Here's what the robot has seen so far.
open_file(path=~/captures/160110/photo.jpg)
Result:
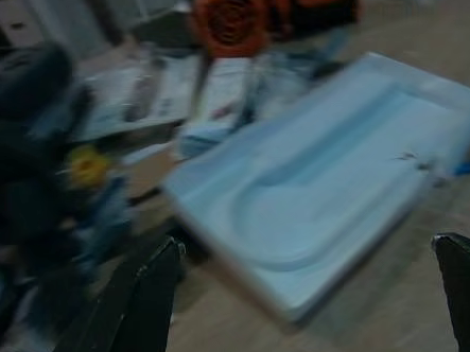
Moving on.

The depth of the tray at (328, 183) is 25.2 centimetres.
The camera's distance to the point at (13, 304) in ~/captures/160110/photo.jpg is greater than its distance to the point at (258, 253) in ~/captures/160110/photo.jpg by 4.9 centimetres.
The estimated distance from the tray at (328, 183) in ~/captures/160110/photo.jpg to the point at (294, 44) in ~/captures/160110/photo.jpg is 24.2 centimetres.
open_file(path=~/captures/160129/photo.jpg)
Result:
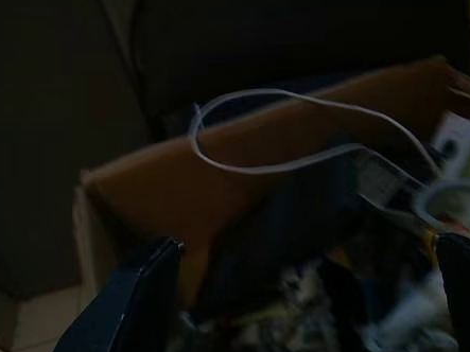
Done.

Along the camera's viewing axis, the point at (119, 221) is 51.9 centimetres out.
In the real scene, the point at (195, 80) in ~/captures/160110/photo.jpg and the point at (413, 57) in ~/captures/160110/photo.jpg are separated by 19.4 centimetres, point to point.
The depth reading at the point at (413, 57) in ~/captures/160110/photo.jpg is 37.1 centimetres.
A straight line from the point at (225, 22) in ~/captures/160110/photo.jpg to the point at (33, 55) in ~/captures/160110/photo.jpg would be 16.5 centimetres long.
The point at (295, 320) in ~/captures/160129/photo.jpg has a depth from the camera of 46.0 centimetres.
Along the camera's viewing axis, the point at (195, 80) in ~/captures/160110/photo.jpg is 40.5 centimetres out.
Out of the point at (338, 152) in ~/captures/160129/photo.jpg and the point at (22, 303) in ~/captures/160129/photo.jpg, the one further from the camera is the point at (22, 303) in ~/captures/160129/photo.jpg.
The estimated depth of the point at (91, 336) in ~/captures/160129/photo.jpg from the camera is 7.3 centimetres.
